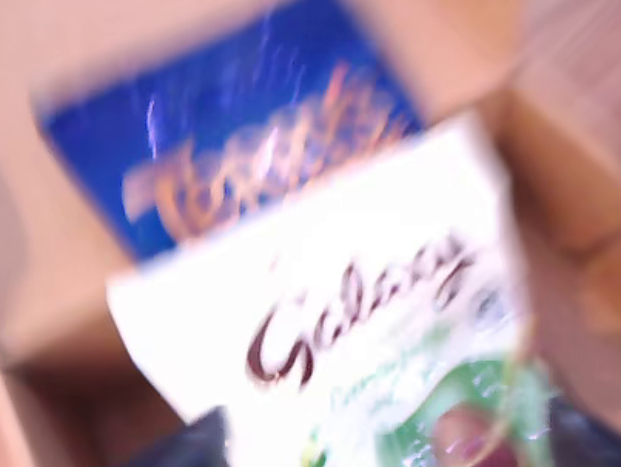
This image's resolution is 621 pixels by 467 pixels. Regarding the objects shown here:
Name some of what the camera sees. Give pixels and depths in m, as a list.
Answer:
- Galaxy bag [382,386]: 0.199 m
- blue bag [245,124]: 0.220 m

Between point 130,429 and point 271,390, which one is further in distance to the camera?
point 130,429

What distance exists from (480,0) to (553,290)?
0.363 feet

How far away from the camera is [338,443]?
0.193 m

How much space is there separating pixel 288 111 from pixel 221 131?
22 mm

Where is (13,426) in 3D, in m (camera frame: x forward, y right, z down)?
(0.193, -0.080, 0.052)

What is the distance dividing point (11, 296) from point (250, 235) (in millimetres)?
74

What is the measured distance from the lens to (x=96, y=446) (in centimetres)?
24.4

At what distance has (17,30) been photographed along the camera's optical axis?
26.0cm

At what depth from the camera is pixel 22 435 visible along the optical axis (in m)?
0.190

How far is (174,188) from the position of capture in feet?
0.698

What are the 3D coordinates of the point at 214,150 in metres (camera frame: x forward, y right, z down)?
(0.217, -0.029, -0.025)

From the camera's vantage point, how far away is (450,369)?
0.205 meters

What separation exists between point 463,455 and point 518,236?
0.110 m

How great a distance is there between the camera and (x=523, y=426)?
0.203m

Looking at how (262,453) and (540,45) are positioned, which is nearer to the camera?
(262,453)

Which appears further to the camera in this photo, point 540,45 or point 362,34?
point 540,45

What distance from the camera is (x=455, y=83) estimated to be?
24.0cm
